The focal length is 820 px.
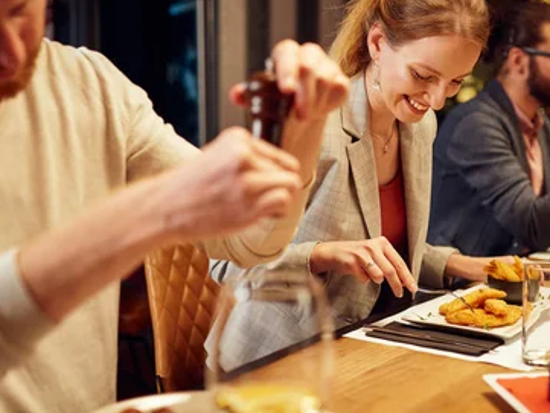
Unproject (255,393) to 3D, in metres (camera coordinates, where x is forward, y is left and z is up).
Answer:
(0.77, 0.02, -0.18)

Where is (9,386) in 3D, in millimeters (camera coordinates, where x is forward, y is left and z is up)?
(1190, 383, -259)

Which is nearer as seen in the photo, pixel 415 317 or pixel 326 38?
pixel 415 317

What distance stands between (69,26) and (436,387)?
366 cm

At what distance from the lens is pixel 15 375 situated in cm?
121

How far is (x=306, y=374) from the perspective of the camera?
0.78 meters

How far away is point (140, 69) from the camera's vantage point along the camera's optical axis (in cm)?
455

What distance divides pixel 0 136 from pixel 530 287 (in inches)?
35.9

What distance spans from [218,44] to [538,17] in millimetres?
1574

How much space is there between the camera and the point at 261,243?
1.27 m

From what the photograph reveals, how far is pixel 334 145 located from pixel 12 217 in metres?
0.94

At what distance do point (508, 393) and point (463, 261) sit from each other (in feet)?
3.35

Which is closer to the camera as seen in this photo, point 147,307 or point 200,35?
point 147,307

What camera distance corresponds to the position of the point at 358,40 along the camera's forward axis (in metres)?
2.14

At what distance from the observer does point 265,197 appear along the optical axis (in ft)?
2.73

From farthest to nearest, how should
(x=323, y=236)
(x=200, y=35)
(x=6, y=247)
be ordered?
(x=200, y=35)
(x=323, y=236)
(x=6, y=247)

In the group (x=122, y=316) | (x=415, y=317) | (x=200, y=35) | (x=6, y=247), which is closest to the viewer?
(x=6, y=247)

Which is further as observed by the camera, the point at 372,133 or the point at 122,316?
the point at 122,316

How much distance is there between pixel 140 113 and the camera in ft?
4.60

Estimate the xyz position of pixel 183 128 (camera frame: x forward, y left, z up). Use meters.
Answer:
(4.39, 0.49, 0.41)

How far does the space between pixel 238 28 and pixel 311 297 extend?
3.48 meters

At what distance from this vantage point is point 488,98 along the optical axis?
3064 mm

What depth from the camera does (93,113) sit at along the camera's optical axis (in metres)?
1.34
